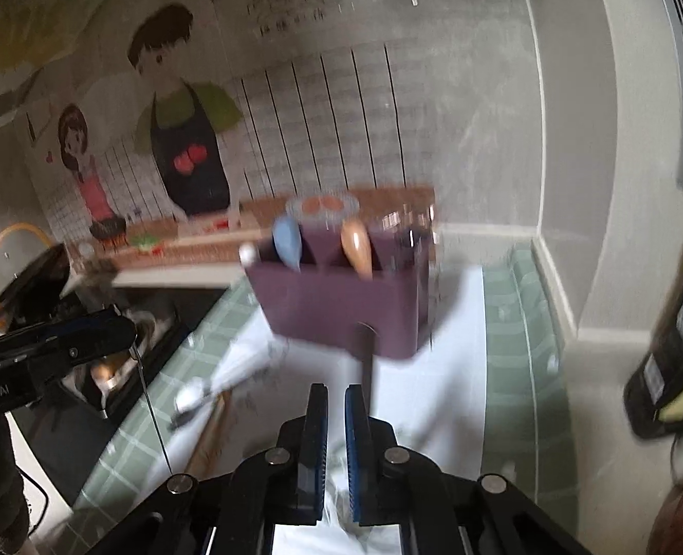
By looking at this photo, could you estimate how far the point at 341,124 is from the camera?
0.385 m

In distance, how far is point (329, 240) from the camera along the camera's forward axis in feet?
1.170

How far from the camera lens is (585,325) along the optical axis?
0.719 ft

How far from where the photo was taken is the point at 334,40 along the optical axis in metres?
0.317

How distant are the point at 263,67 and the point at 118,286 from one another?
1.973 feet

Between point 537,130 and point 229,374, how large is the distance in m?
0.476

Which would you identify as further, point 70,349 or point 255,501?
point 70,349

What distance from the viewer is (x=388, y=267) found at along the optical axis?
0.333 m

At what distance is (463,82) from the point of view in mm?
305

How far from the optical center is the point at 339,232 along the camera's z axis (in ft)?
1.138

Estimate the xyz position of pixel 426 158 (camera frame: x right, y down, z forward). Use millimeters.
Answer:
(108, -156, 378)

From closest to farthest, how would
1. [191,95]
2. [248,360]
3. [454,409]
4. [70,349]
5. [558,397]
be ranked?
[70,349], [558,397], [454,409], [248,360], [191,95]

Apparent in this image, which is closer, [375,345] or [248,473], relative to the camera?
[248,473]

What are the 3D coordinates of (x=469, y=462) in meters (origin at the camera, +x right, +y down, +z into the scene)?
(0.105, 0.146, 0.207)

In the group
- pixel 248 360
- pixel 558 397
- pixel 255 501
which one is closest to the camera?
pixel 255 501

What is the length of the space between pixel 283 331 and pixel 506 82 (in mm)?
406

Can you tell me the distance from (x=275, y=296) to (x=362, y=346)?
0.346 feet

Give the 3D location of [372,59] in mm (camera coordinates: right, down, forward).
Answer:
(38, -271, 321)

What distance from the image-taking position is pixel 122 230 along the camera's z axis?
0.649m

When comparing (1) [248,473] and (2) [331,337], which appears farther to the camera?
(2) [331,337]

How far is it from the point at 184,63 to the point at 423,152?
0.395 metres

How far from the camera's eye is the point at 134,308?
0.513 meters

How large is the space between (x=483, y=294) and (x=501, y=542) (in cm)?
36.6
